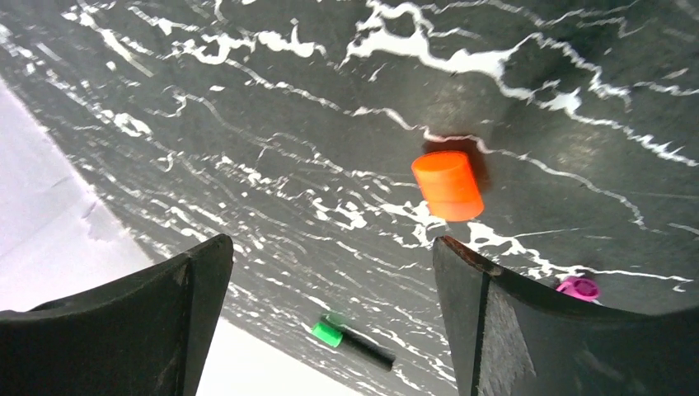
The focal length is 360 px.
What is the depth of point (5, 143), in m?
0.382
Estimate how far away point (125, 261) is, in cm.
61.1
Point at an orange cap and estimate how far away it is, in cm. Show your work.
Position in the image: (443, 172)
Opposite edges: (436, 152), (459, 220)
Apparent size = sqrt((459 - 436)^2 + (220 - 152)^2) = 72 px
Real size: about 3.5 cm
Depth = focal length * real size / apparent size = 360 * 3.5 / 72 = 17.5 cm
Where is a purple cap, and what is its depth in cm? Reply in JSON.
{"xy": [576, 286], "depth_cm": 18.3}
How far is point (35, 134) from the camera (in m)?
0.401
